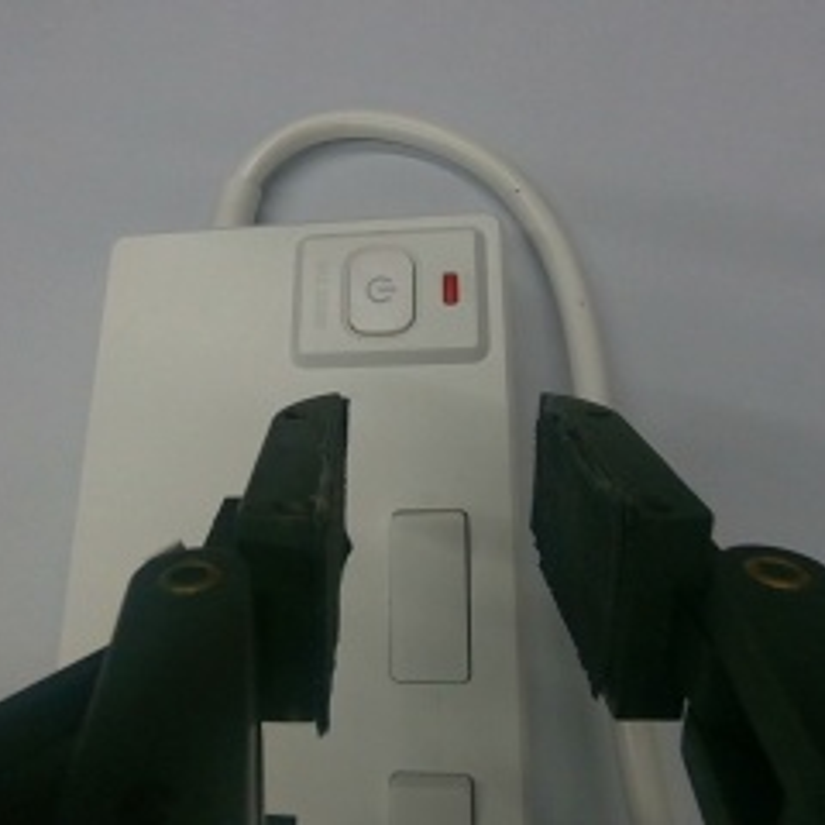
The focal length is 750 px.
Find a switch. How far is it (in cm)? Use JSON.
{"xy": [379, 266], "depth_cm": 15.1}
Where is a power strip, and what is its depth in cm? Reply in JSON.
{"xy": [269, 317], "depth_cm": 15.3}
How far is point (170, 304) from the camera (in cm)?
15.8
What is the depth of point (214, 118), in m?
0.200
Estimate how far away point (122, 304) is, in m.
0.160
